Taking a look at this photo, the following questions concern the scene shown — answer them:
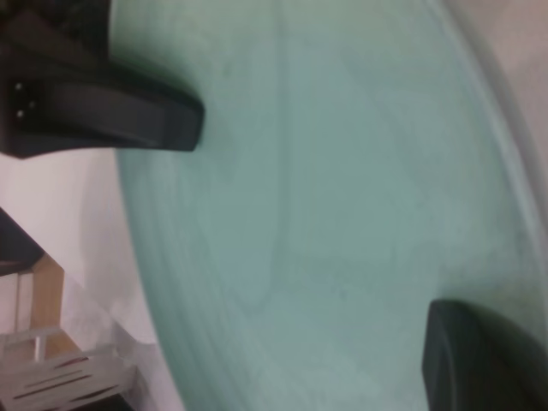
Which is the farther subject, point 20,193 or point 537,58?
point 20,193

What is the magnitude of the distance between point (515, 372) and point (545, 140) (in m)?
0.154

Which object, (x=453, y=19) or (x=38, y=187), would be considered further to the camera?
(x=38, y=187)

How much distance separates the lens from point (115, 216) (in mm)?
505

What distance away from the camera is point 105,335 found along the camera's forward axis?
116.0 centimetres

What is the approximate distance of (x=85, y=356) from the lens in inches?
45.32

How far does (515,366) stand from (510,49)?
0.579ft

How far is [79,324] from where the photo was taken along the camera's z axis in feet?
4.080

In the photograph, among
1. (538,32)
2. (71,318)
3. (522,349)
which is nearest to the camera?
(522,349)

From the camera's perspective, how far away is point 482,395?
0.087 metres

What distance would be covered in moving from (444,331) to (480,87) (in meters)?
0.172

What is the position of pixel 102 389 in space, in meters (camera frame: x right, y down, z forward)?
(-0.348, 0.374, 1.094)

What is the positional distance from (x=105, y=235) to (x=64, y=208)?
9.2 cm

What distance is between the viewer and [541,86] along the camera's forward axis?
0.756 feet

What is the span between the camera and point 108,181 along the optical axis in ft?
1.671

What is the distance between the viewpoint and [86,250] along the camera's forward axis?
551 mm

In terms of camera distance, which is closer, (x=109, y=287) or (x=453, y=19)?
(x=453, y=19)

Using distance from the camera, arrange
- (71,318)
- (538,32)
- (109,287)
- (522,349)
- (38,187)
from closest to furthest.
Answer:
(522,349), (538,32), (109,287), (38,187), (71,318)

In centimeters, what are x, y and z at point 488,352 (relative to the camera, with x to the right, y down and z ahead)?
(4.2, 2.7, 10.1)

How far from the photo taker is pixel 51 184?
602 millimetres

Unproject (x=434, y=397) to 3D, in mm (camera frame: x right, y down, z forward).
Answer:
(35, 40, 112)

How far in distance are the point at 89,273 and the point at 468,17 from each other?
1.449 feet

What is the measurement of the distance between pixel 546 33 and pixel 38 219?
575 mm
